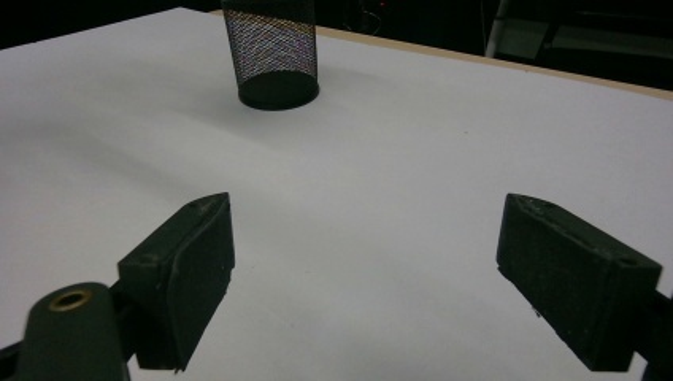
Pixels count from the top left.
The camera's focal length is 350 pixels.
Operator: Find the depth of the cup seen at [273, 56].
A) 49.8 cm
B) 17.6 cm
C) 29.6 cm
D) 10.5 cm
Robot: C)
Operator: Looking at this photo, what's the depth of the point at [67, 232]?
A) 6.9 cm
B) 12.1 cm
C) 21.2 cm
D) 4.0 cm
Robot: C)
Operator: Is it the case that the point at [345, 213] is closer to the camera than the point at [581, 42]?
A) Yes
B) No
Robot: A)
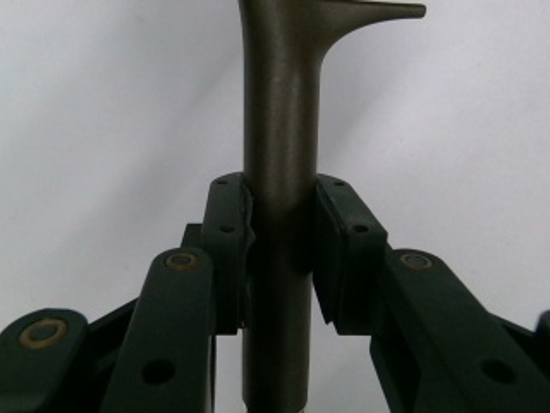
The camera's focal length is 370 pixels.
Operator: Find the depth of the comb seen at [281, 172].
A) 2.0 cm
B) 8.0 cm
C) 1.0 cm
D) 4.0 cm
Robot: B)
Operator: Looking at this photo, what's the depth of the point at [112, 145]?
A) 15.2 cm
B) 6.4 cm
C) 9.9 cm
Robot: A)
Operator: Is it the case that the point at [488, 238] is closer to the camera than the point at [540, 346]?
A) No
B) Yes
Robot: A)
